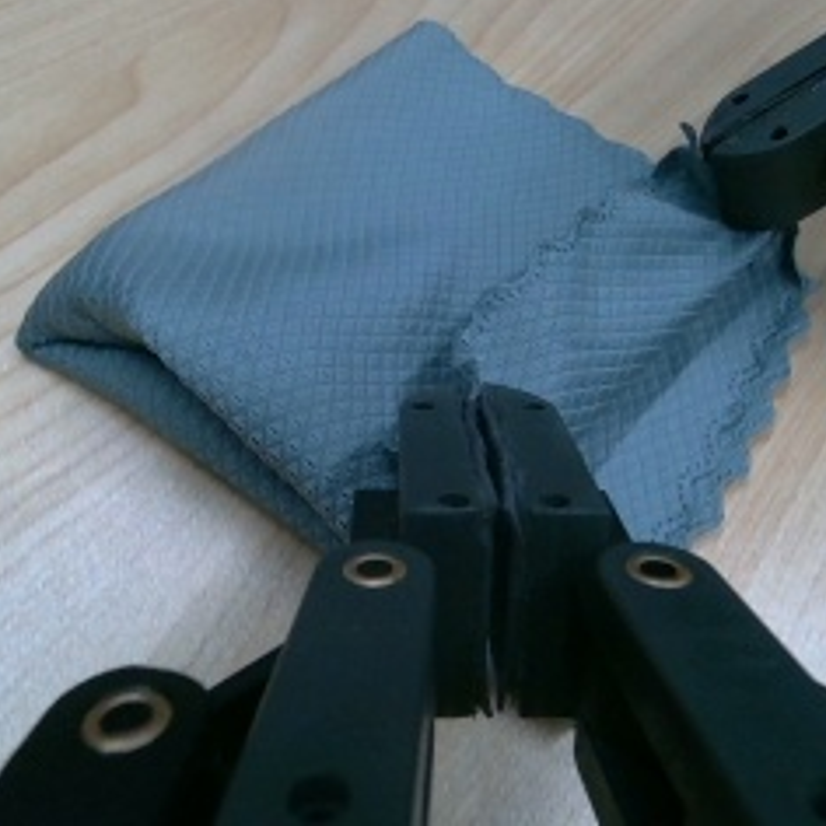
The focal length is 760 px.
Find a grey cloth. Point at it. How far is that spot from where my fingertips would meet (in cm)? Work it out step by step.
Where the fingertips would meet: pixel (460, 457), depth ≈ 11.4 cm
Grey cloth: pixel (428, 239), depth ≈ 13.6 cm
Forward = object depth - fingertip depth = 13.6 - 11.4 = 2.2 cm
Right of the fingertips ≈ -0.4 cm
Down from the fingertips ≈ -3.7 cm
Distance = sqrt(forward^2 + right^2 + down^2) = sqrt(2.2^2 + (-0.4)^2 + (-3.7)^2) = 4.3 cm
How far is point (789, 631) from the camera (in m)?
0.126
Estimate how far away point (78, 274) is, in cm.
11.1
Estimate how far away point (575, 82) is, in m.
0.204
